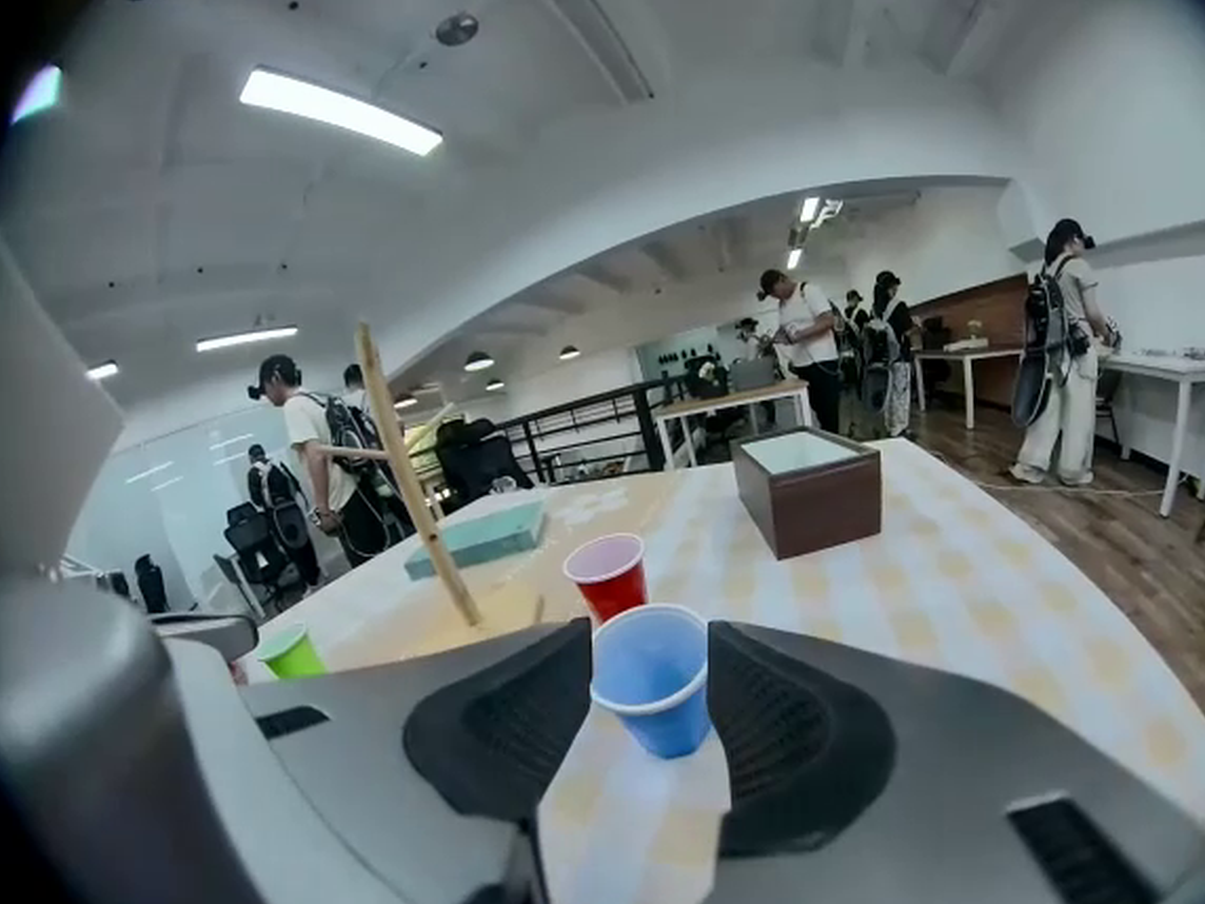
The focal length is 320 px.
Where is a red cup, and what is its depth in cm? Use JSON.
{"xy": [605, 561], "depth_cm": 30.8}
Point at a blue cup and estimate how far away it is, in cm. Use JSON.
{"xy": [652, 647], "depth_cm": 18.7}
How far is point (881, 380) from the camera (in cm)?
282.8
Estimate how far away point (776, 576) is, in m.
0.31
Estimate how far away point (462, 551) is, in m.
0.51
